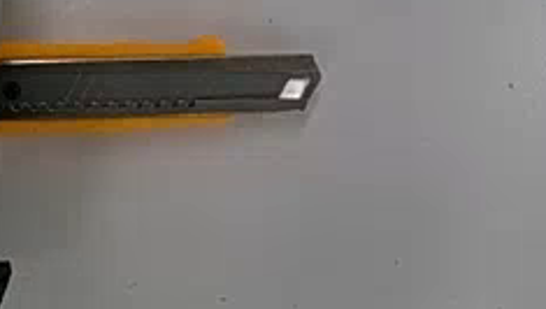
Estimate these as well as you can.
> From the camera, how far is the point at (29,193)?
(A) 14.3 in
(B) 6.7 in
(B)
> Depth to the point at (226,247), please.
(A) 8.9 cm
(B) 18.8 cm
(B)
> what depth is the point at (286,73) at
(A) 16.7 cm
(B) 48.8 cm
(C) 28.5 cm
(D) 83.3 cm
(A)
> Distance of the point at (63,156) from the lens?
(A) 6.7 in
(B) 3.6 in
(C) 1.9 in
(A)
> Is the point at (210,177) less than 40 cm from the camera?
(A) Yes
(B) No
(A)
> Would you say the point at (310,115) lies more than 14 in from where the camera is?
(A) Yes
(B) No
(B)
